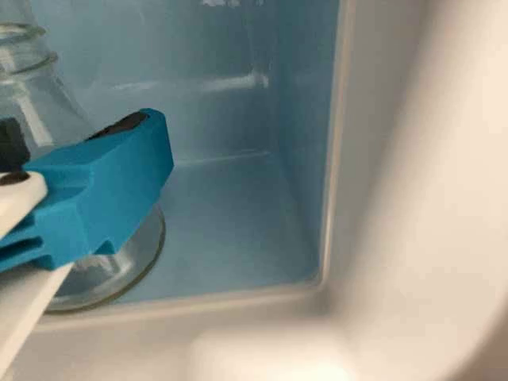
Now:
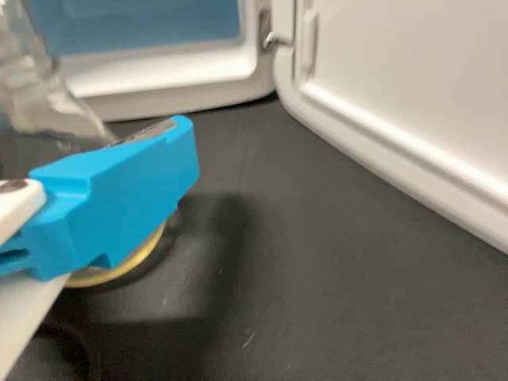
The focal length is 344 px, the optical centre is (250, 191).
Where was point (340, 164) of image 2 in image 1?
out of view
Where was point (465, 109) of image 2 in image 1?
out of view
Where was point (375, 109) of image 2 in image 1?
out of view
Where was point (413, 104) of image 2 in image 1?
out of view
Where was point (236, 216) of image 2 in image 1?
out of view
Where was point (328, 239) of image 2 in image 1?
out of view
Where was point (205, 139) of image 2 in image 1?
out of view
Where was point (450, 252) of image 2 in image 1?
out of view
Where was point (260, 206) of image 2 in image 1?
out of view
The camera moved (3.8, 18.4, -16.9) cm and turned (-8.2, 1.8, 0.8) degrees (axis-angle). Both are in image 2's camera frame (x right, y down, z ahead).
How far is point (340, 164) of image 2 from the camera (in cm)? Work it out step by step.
Same point in image 1: out of view, so can't triangulate
Depth ≈ 25.2 cm
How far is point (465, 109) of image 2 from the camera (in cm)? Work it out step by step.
Same point in image 1: out of view, so can't triangulate
Depth ≈ 16.6 cm
